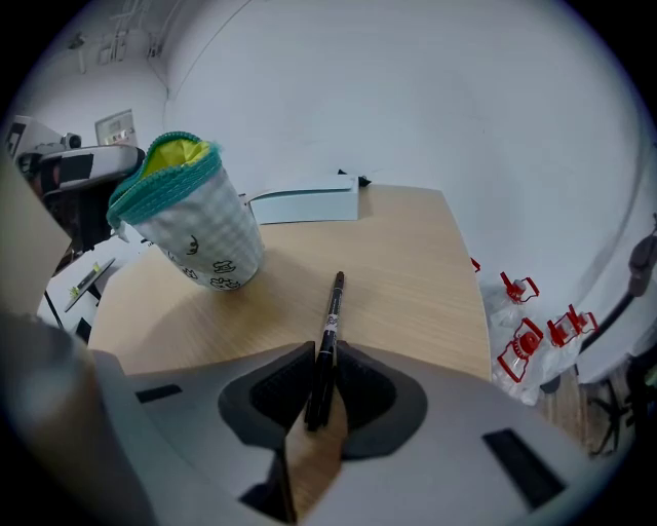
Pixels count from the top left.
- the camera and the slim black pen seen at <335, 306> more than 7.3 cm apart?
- yes
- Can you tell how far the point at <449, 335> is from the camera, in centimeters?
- It's 10.4 cm away.
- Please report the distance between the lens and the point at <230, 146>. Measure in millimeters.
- 839 mm or so.
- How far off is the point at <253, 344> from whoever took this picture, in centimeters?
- Approximately 12.0 cm.
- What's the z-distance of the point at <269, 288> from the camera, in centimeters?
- Around 17.6 cm.
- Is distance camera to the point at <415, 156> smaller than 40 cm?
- no
